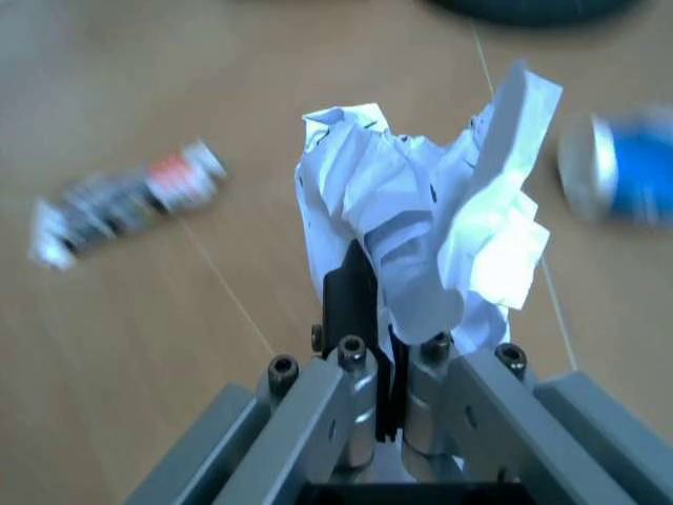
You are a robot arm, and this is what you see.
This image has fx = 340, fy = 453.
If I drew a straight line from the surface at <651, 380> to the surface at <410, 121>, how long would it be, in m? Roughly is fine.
Approx. 0.30 meters.
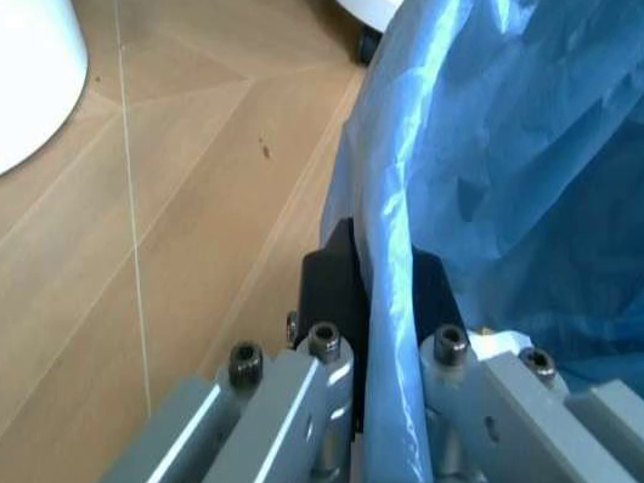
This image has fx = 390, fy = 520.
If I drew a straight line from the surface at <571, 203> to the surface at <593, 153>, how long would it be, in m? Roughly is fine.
Approx. 0.03 meters.
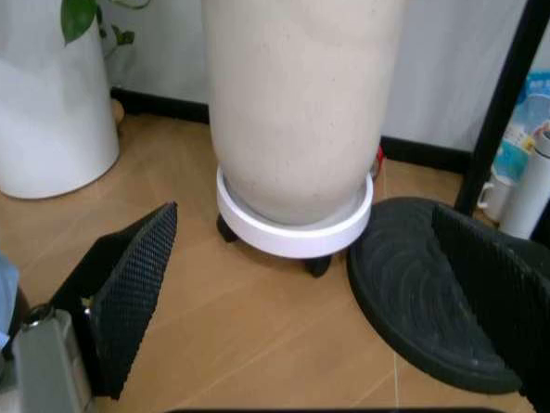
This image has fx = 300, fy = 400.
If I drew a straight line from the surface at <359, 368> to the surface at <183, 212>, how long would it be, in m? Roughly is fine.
Approx. 0.53 meters.
